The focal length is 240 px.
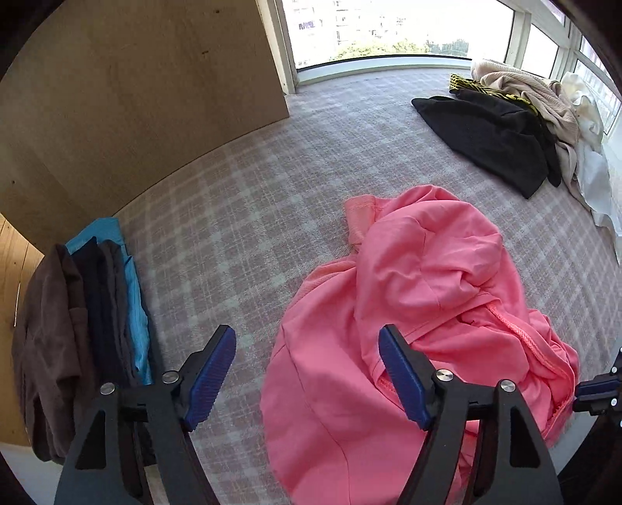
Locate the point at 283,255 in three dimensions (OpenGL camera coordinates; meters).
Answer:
(-0.023, 0.008, -0.226)

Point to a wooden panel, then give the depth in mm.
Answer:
(136, 97), 187 mm

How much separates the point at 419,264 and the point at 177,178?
0.338 m

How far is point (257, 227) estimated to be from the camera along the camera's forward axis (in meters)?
0.244

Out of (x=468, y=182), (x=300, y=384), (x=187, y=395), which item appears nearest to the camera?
(x=187, y=395)

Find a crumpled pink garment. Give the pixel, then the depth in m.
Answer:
(408,291), 0.170 m

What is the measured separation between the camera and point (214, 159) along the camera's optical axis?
1.001ft

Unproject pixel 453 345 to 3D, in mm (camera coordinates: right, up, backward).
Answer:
(117, -66, -156)

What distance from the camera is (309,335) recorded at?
17.5cm

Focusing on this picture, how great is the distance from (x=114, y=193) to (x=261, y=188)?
24.5cm

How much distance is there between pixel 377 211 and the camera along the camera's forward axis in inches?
8.80

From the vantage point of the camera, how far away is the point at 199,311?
0.215 metres

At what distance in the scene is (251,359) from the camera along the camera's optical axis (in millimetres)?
190

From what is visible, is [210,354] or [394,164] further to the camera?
[394,164]

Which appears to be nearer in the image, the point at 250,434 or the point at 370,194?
the point at 250,434

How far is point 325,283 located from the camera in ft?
0.636

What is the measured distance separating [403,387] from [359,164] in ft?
0.819

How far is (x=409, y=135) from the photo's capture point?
27.6 centimetres

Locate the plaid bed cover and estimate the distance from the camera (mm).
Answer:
(241, 187), 272 mm

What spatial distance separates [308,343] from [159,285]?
0.600 ft
